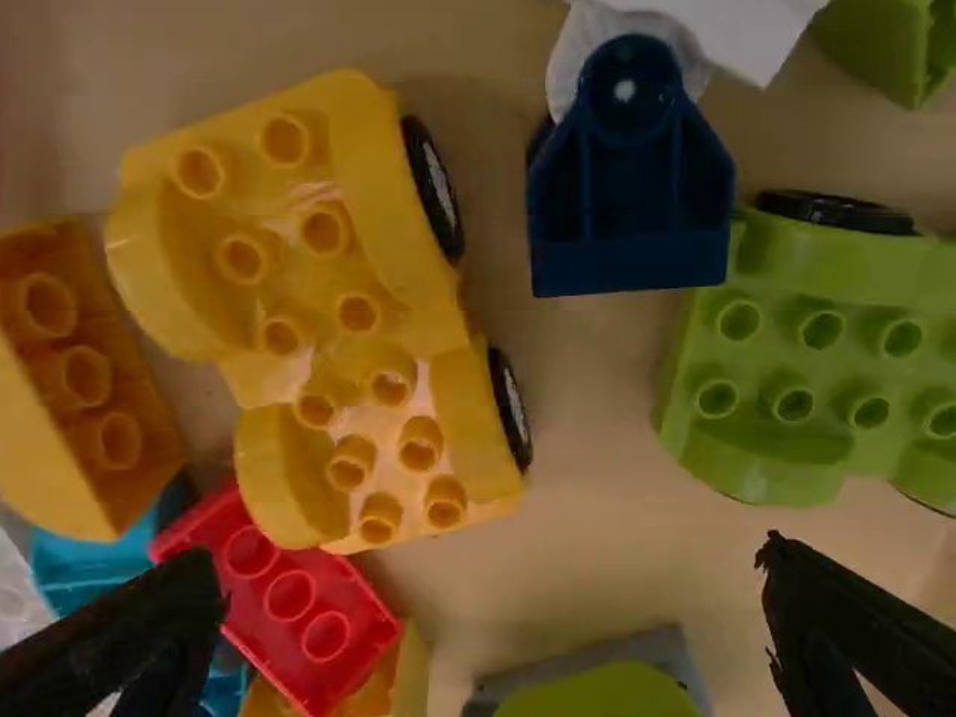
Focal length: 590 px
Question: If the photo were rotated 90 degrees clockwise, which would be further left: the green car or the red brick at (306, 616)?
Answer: The red brick.

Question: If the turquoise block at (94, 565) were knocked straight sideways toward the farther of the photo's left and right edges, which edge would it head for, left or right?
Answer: Right.

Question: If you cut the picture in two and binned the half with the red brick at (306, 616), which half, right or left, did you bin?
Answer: Left.

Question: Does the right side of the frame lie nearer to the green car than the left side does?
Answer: Yes.

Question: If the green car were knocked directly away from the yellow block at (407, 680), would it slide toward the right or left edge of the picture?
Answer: Right.

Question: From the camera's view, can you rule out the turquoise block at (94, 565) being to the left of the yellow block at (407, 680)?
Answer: No.

